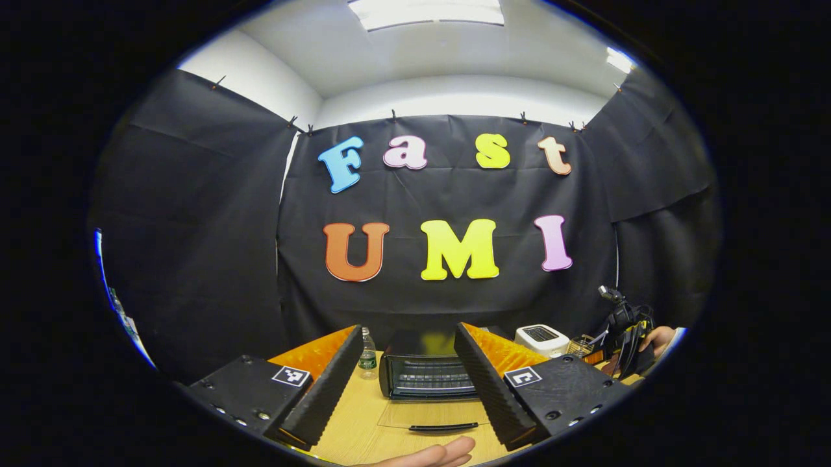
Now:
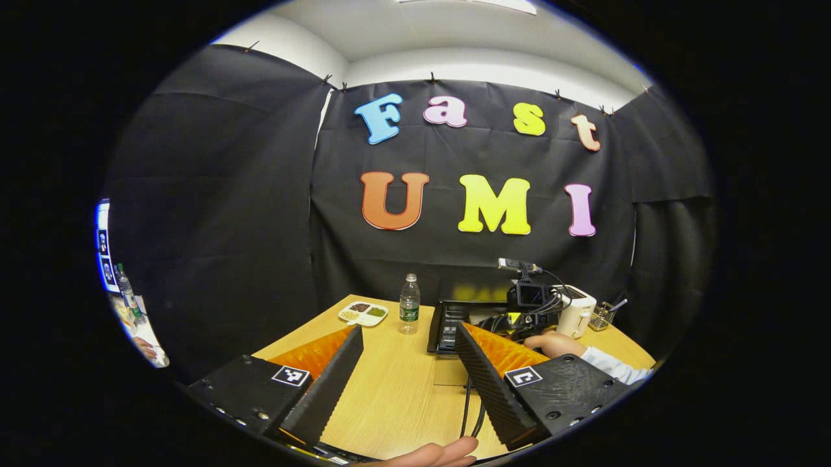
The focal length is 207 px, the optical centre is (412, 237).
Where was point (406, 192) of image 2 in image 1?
[367, 244]
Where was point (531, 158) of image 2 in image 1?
[496, 195]
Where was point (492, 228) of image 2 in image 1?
[457, 275]
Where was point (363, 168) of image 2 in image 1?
[325, 219]
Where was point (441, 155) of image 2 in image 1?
[401, 202]
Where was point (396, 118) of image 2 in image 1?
[357, 164]
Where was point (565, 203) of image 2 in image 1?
[535, 238]
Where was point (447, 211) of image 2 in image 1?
[409, 260]
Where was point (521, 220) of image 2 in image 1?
[488, 262]
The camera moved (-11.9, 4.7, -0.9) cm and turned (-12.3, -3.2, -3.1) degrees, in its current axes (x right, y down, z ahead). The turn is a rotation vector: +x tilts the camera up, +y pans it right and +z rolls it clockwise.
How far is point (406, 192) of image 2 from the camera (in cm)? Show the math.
Same point in image 1: (367, 244)
Lens distortion: small
Without the rotation = (367, 244) rotated by (12.3, 3.2, 3.1) degrees = (379, 197)
Shift in x = 379 - 406 = -27 px
Pixels from centre = 379 - 412 = -33 px
Depth = (focal length * move right - pixels from centre * move ahead) / shift = (207 * (-11.9) - (-33) * (-0.9)) / (-27) = (-2463.3 - 29.7) / (-27) = -2493 / (-27) = 92.3 cm
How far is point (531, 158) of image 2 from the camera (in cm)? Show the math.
Same point in image 1: (496, 195)
Lens distortion: too large to triangulate
Depth by eye ~ 83.1 cm
